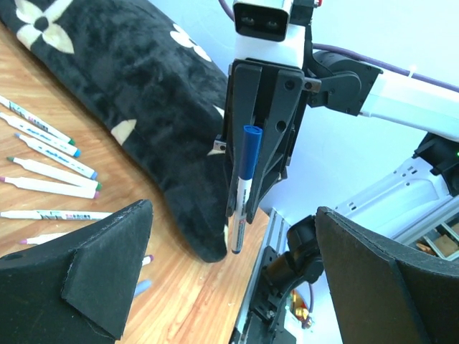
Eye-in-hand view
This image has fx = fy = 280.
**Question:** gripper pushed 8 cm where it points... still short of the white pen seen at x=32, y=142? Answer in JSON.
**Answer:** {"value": true}

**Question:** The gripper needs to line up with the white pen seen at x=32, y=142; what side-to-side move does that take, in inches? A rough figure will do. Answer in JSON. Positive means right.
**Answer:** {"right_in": -11}

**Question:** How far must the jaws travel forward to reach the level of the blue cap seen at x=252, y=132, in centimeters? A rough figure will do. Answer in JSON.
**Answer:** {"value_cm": 5}

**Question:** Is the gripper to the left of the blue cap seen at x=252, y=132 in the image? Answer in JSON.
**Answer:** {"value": true}

